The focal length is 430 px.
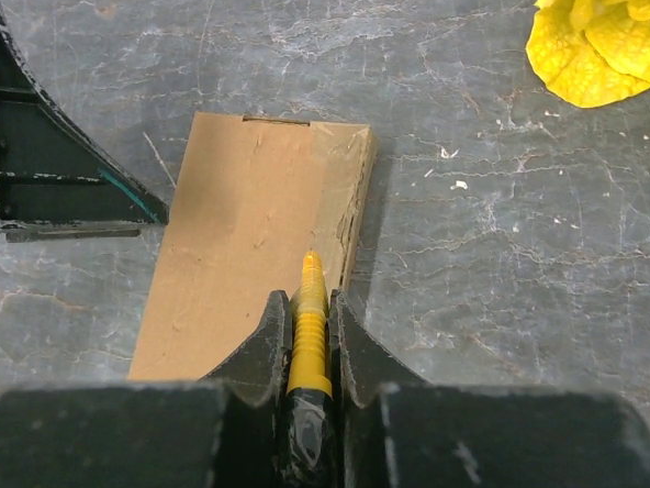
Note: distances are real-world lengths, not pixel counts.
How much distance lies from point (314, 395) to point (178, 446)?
58 mm

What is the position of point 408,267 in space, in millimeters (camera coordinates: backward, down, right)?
(-289, 16, 56)

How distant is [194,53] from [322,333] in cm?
32.5

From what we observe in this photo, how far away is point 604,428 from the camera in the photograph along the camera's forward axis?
3.3cm

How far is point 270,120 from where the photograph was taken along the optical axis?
0.293 metres

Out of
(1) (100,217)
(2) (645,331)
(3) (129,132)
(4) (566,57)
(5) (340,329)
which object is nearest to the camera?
(5) (340,329)

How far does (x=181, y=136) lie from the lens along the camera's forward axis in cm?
34.5

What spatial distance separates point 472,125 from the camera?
0.300 metres

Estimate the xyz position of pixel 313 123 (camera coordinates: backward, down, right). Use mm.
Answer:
(-285, -79, -8)

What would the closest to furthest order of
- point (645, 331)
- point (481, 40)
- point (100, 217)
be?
point (100, 217) → point (645, 331) → point (481, 40)

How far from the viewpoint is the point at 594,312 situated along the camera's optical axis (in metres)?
0.261

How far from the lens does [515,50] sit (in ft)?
1.000

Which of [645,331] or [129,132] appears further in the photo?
[129,132]

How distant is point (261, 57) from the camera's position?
1.132 ft

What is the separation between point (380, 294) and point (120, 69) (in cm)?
29.7

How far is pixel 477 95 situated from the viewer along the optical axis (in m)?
0.304

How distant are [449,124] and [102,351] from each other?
30.6 cm

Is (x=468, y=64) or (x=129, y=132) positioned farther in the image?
(x=129, y=132)

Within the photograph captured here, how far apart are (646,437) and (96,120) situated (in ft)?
1.375

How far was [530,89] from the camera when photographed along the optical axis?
297 millimetres

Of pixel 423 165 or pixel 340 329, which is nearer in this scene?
pixel 340 329

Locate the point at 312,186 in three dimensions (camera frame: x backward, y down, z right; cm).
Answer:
(-27.7, -3.7, -0.8)

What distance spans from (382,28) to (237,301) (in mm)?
231
